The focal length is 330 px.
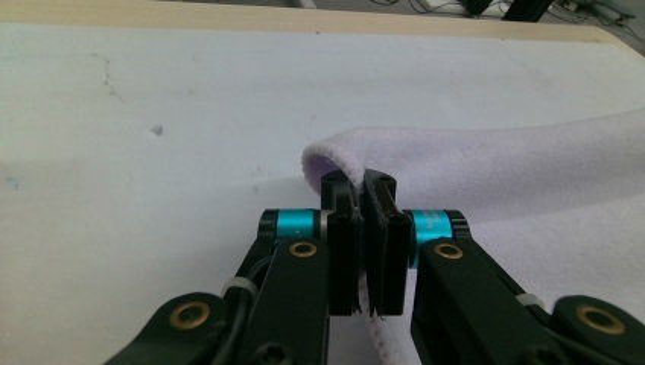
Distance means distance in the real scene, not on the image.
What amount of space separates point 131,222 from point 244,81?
0.108 metres

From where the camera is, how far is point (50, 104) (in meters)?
0.160

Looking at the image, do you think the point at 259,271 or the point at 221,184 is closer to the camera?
the point at 259,271

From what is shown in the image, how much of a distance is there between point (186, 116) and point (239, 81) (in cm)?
4.3

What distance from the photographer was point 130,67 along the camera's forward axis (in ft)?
0.615

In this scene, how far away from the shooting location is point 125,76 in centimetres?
18.2

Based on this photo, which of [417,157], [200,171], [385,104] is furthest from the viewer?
[385,104]

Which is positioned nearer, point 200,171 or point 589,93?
point 200,171

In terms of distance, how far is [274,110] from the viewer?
0.193 metres

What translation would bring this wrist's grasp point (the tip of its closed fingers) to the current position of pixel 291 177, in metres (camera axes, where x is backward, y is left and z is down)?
(-0.053, 0.025, -0.010)

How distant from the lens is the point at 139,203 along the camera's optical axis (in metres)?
0.140

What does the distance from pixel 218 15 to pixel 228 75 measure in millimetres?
87

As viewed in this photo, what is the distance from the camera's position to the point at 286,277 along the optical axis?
6.1 cm

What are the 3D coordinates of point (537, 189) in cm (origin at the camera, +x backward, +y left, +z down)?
(-17.4, -11.4, 0.4)

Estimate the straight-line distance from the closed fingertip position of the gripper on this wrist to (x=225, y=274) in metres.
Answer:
0.058

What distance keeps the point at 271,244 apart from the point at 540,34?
1.524 feet

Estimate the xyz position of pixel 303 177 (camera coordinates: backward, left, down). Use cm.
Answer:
(-16.8, 1.0, -0.3)

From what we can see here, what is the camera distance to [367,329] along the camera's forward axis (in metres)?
0.128

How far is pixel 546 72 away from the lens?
12.14 inches

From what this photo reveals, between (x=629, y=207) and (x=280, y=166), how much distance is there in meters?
0.209

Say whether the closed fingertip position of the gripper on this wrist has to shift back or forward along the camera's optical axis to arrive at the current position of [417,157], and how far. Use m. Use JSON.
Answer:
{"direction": "forward", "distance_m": 0.021}

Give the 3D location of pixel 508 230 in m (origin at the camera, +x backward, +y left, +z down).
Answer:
(-0.173, -0.098, 0.025)

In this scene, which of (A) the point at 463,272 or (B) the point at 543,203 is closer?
(A) the point at 463,272

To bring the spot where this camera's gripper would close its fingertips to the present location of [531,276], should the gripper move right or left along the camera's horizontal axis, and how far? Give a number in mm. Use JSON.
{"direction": "right", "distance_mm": 92}

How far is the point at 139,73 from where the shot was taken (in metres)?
0.186

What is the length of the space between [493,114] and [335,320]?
19.6 cm

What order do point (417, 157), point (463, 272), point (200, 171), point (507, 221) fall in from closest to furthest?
point (463, 272) → point (417, 157) → point (200, 171) → point (507, 221)
